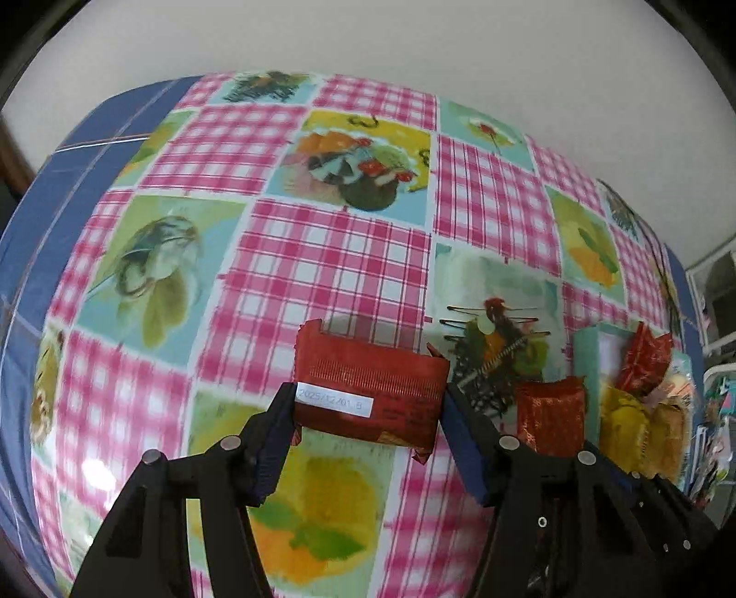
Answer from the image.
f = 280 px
[request] Which one is closer up, the ribbed dark-red packet at (373, 391) or the surface at (190, 177)?
1) the ribbed dark-red packet at (373, 391) 2) the surface at (190, 177)
[reply] 1) the ribbed dark-red packet at (373, 391)
[request] The white sticker at (334, 401) closer than 6 cm to the lens?
1) Yes 2) No
[reply] 2) No
[request] Could you figure out which of the surface at (385, 122) and the surface at (293, 553) is farther away?
1) the surface at (293, 553) 2) the surface at (385, 122)
[reply] 2) the surface at (385, 122)
[request] Ranking the glossy pink-checked tablecloth at (331, 258) and the surface at (375, 378) by distance from the camera, which comes out farther?
1) the surface at (375, 378) 2) the glossy pink-checked tablecloth at (331, 258)
[reply] 2) the glossy pink-checked tablecloth at (331, 258)
[request] From the camera, how far is the surface at (315, 340)?
1) 11.5 cm 2) 46.6 cm 3) 23.1 cm
[reply] 1) 11.5 cm
[request] How much distance separates the camera from the surface at (270, 361)?
1) 14.5 cm 2) 83.5 cm 3) 46.5 cm 4) 25.9 cm
[reply] 1) 14.5 cm
